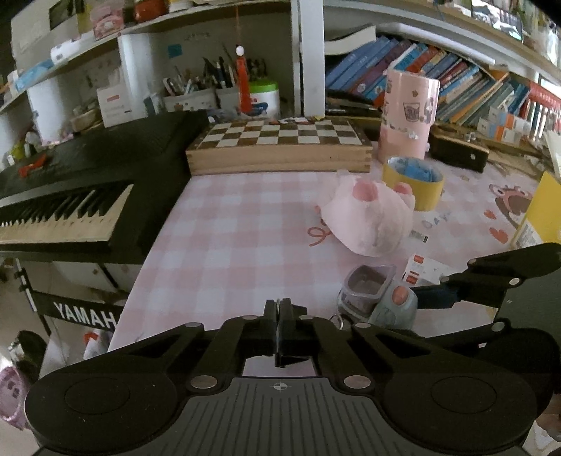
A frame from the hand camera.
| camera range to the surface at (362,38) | 38 centimetres. |
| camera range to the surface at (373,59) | 44 centimetres. |
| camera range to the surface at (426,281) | 21 centimetres. |
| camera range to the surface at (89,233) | 29 centimetres. |
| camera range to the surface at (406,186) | 23 centimetres. |
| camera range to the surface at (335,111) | 48 centimetres. |
